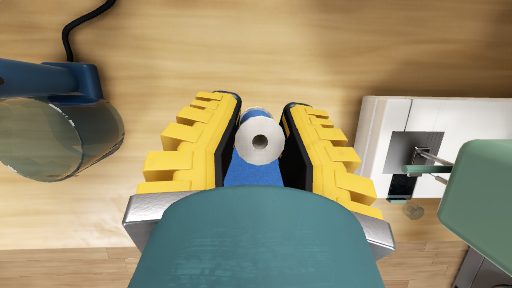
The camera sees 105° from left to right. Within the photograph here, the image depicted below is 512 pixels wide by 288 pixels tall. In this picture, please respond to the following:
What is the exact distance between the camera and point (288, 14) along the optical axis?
10.16 inches

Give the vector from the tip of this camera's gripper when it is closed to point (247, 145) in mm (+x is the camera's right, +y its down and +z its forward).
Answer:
(-7, 9, -10)

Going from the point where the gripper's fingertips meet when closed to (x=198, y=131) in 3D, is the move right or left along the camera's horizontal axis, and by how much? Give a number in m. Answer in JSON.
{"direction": "left", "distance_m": 0.026}

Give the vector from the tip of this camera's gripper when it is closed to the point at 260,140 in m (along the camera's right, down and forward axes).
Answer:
(0.001, 0.006, 0.007)

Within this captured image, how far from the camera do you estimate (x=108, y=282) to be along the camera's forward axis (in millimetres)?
1530

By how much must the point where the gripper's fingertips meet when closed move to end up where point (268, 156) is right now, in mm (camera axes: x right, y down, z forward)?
(5, 16, -7)

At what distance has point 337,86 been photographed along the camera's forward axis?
11.39 inches

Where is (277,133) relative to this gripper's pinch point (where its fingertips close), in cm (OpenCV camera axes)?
(1.0, 0.3, -1.1)

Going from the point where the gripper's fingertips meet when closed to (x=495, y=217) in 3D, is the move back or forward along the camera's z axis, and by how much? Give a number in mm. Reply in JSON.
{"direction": "forward", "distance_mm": 29}

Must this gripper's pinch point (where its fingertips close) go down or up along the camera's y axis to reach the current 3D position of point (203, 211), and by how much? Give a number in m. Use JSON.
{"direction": "down", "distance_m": 0.024}

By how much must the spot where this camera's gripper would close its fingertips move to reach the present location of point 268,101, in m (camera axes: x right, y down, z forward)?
(0.016, -0.054, 0.173)

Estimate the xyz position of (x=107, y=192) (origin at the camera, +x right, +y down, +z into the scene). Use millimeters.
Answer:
(-245, 80, 325)

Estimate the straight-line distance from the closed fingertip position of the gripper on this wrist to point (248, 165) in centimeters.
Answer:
20.8

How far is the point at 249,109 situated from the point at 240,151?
0.043m

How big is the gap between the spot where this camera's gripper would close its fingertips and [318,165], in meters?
0.047

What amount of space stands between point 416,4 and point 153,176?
1.218 feet

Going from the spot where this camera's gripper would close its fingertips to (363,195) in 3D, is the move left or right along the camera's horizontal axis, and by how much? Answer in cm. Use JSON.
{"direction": "right", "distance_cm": 3.7}

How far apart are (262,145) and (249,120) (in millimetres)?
19

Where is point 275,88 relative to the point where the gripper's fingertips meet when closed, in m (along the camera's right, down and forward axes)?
(0.026, -0.072, 0.168)

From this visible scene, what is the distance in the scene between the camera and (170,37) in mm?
260
